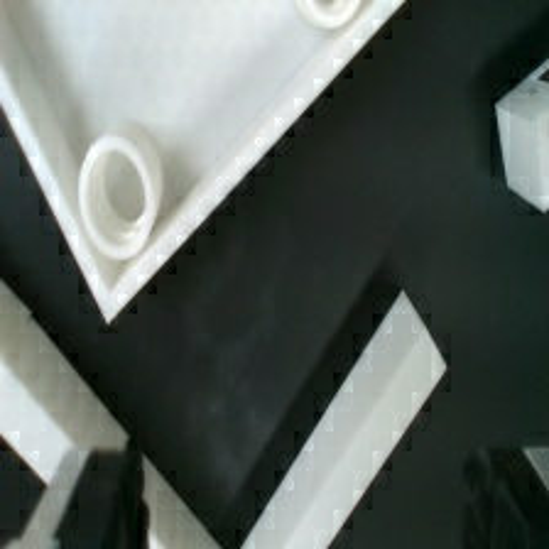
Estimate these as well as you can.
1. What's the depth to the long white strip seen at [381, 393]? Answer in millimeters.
approximately 211 mm
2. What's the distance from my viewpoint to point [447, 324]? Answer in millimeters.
approximately 243 mm
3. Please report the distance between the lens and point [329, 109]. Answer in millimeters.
approximately 208 mm
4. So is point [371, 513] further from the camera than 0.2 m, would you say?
yep
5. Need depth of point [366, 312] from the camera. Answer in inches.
approximately 9.3 in
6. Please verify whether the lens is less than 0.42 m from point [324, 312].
yep
